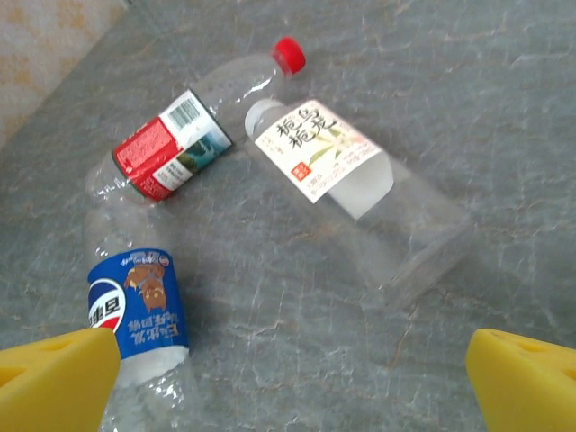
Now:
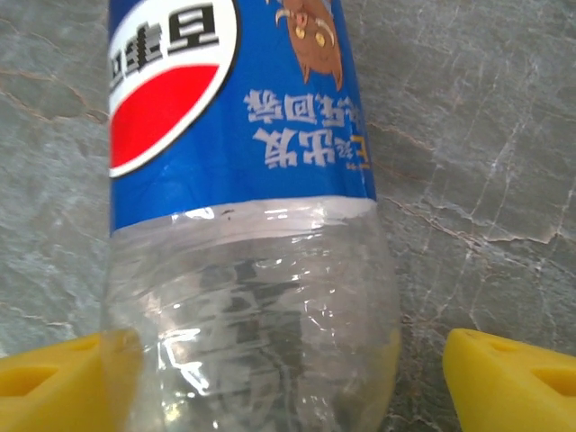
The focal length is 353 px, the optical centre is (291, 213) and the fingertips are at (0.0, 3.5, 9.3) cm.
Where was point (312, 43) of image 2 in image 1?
[152, 298]
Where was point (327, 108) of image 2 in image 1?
[157, 319]
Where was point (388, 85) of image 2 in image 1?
[212, 280]
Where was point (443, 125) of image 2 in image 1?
[233, 291]
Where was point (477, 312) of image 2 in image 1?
[255, 367]
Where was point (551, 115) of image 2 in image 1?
[270, 274]
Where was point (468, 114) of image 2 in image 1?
[241, 283]
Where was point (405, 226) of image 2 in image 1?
[224, 339]
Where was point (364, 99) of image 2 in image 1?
[204, 289]
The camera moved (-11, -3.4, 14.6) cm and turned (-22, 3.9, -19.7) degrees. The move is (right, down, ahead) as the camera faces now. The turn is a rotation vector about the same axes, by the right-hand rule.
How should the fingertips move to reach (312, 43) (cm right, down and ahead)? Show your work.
Match in image 1: (152, 298)
Lens distortion: small
Without the rotation = (152, 298) rotated by (22, -3.9, 19.7) degrees = (125, 105)
Disparity in x = 125 - 312 = -187 px
Pixels from centre = 125 - 291 = -166 px
Depth = (focal length * move right - pixels from centre * move ahead) / disparity = (353 * (-11) - (-166) * 14.6) / (-187) = (-3883 - (-2423.6)) / (-187) = -1459.4 / (-187) = 7.8 cm
Right of the camera = (x - centre x) * depth / focal length = (312 - 291) * 7.8 / 353 = 0.5 cm
Down from the camera = (y - centre y) * depth / focal length = (43 - 213) * 7.8 / 353 = -3.8 cm
From the fingertips = (right, down, depth) - fingertips = (0.5, -3.8, 7.8) - (0.0, 3.5, 9.3) = (0.5, -7.3, -1.5) cm
Would closing now pinch that exact spot? no
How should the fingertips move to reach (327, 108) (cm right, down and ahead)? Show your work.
Match in image 1: (157, 319)
Lens distortion: small
Without the rotation = (157, 319) rotated by (22, -3.9, 19.7) degrees = (126, 128)
Disparity in x = 126 - 327 = -201 px
Pixels from centre = 126 - 291 = -165 px
Depth = (focal length * move right - pixels from centre * move ahead) / disparity = (353 * (-11) - (-165) * 14.6) / (-201) = (-3883 - (-2409)) / (-201) = -1474 / (-201) = 7.3 cm
Right of the camera = (x - centre x) * depth / focal length = (327 - 291) * 7.3 / 353 = 0.7 cm
Down from the camera = (y - centre y) * depth / focal length = (108 - 213) * 7.3 / 353 = -2.2 cm
From the fingertips = (right, down, depth) - fingertips = (0.7, -2.2, 7.3) - (0.0, 3.5, 9.3) = (0.7, -5.7, -2.0) cm
Would closing now pinch that exact spot? no
